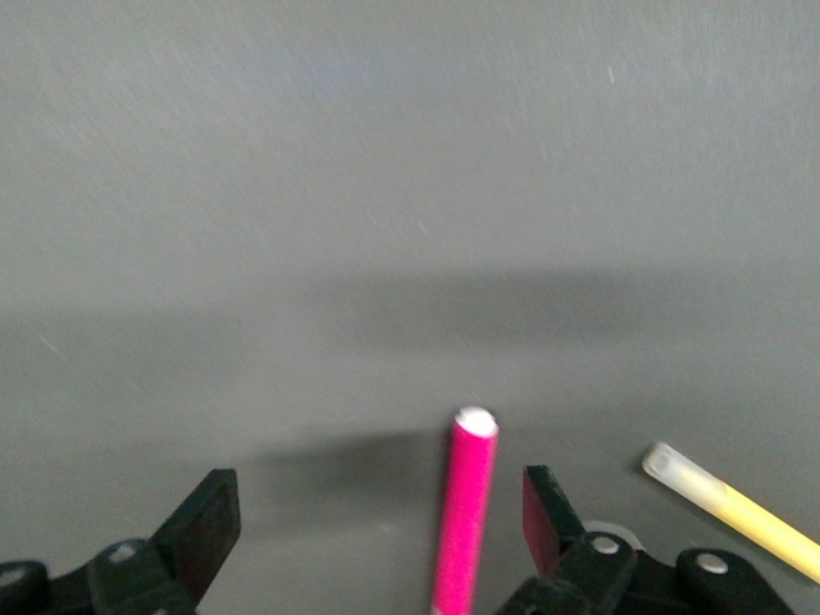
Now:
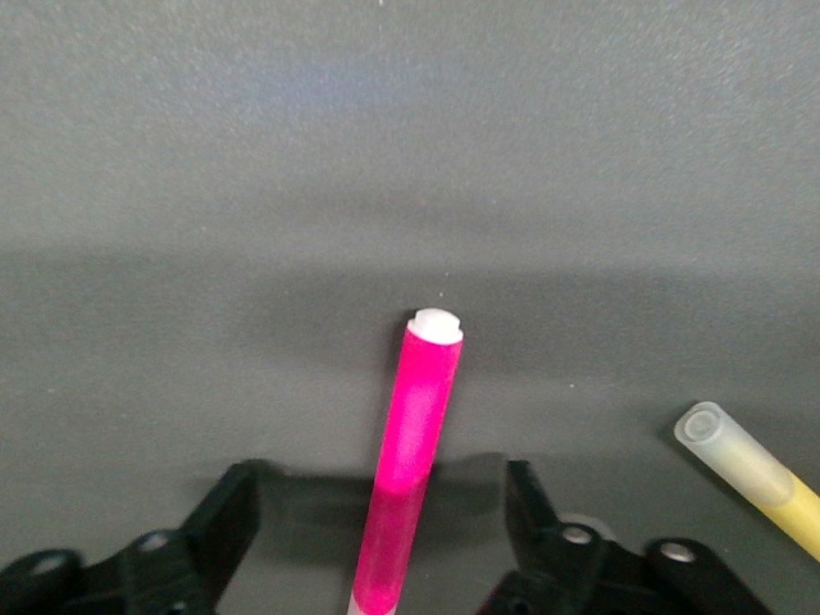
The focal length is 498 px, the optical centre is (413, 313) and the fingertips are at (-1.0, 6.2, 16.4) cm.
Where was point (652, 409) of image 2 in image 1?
[624, 450]
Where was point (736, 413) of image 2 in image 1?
[680, 447]
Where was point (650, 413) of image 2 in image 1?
[623, 453]
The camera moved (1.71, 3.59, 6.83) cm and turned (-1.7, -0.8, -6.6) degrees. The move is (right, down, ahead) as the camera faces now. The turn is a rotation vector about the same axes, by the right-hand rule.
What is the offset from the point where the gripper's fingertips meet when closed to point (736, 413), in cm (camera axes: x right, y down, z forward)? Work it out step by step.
Match in image 1: (680, 447)
Lens distortion: small
Without the rotation = (680, 447) rotated by (1.7, 0.8, 6.6) degrees = (670, 462)
Parallax in x = 670 - 736 = -66 px
Pixels from centre = 670 - 413 = 257 px
Depth = (focal length × move right - pixels from centre × move ahead) / parallax = (498 × 1.71 - 257 × 6.83) / (-66) = (851.58 - 1755.31) / (-66) = -903.73 / (-66) = 13.7 cm
Right of the camera = (x - centre x) × depth / focal length = (736 - 413) × 13.7 / 498 = 8.9 cm
Down from the camera = (y - centre y) × depth / focal length = (413 - 313) × 13.7 / 498 = 2.8 cm
From the fingertips = (right, down, depth) - fingertips = (8.9, 2.8, 13.7) - (-1.0, 6.2, 16.4) = (9.9, -3.4, -2.7) cm
If I closed now, would that point be between the fingertips? no
